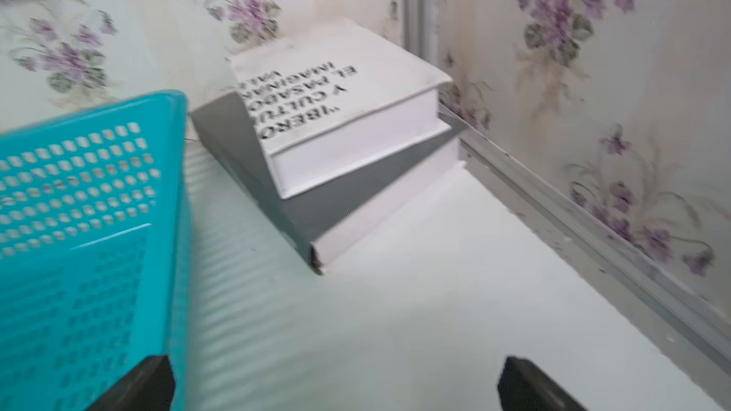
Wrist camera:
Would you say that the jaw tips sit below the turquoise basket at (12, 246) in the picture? Yes.
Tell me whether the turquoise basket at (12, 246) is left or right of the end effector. left
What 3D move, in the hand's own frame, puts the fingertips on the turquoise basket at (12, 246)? Left by 10.8 inches, then down by 3.7 inches, then forward by 7.0 inches.
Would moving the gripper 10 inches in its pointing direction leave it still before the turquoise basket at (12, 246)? No.
